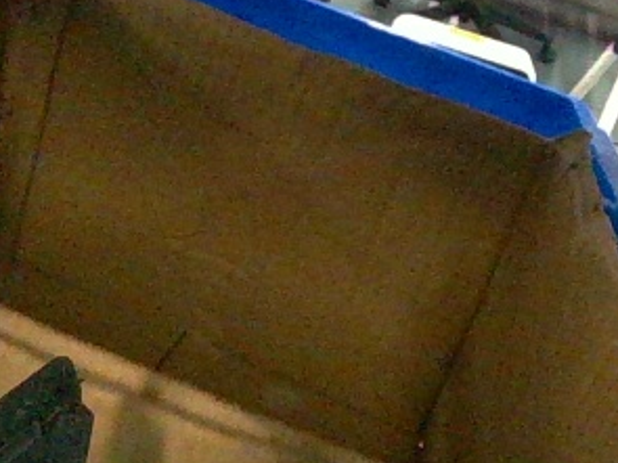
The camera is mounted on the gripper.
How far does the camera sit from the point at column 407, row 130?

Maybe 408 millimeters.

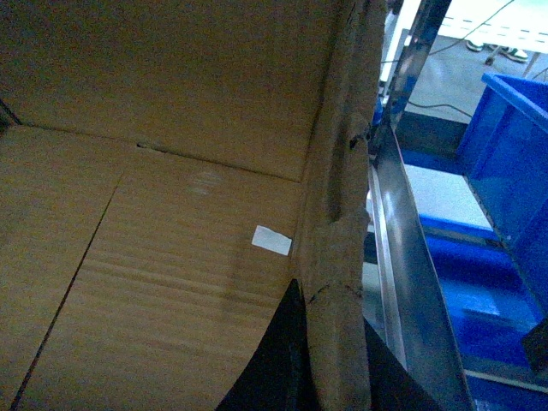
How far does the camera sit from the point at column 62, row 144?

Maybe 302 millimeters.

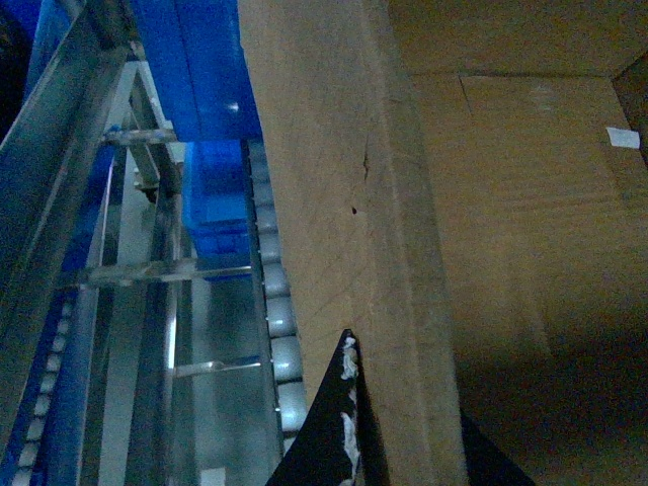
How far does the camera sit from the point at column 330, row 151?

Maybe 99 millimeters.

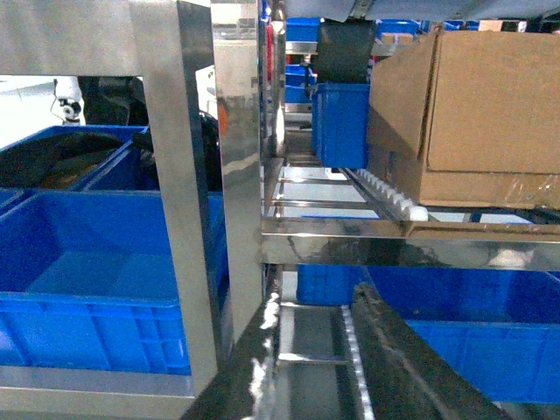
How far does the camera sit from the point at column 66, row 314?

Maybe 482 millimeters.

